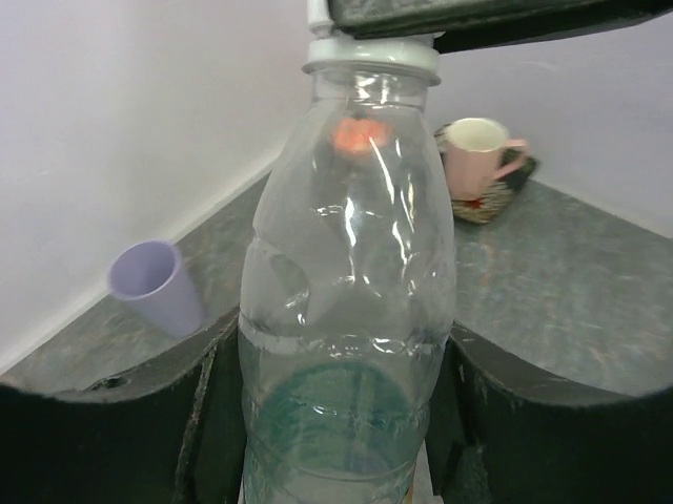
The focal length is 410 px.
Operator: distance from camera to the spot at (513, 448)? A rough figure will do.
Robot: 63 millimeters.
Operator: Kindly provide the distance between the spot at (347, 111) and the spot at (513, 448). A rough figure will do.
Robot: 71 millimeters.
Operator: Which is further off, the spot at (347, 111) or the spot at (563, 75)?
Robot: The spot at (563, 75).
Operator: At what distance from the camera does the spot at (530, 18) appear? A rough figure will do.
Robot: 86 millimeters.
